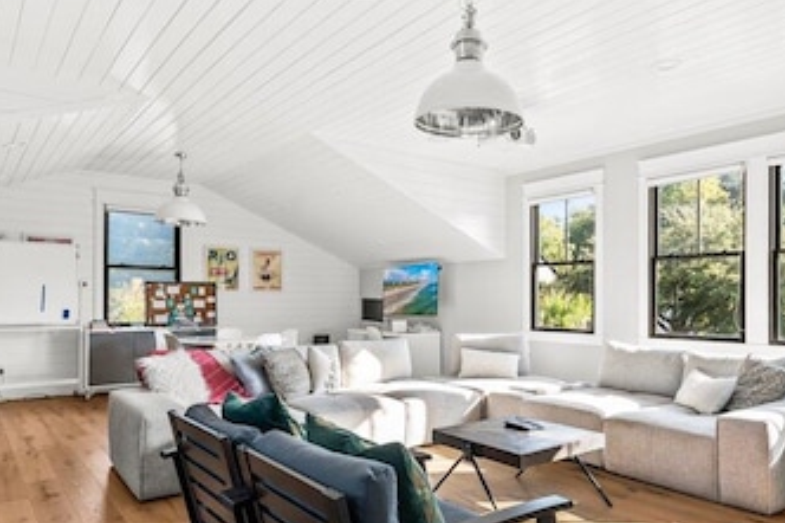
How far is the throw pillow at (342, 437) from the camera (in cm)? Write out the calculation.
Opposite edges: (305, 416), (373, 446)
Real span: about 23.2 cm
Span in the image = sqrt((373 - 305)^2 + (446 - 416)^2) = 74 px
Focal length: about 650 px
Depth = focal length * real span / span in the image = 650 * 23.2 / 74 = 203.8 cm
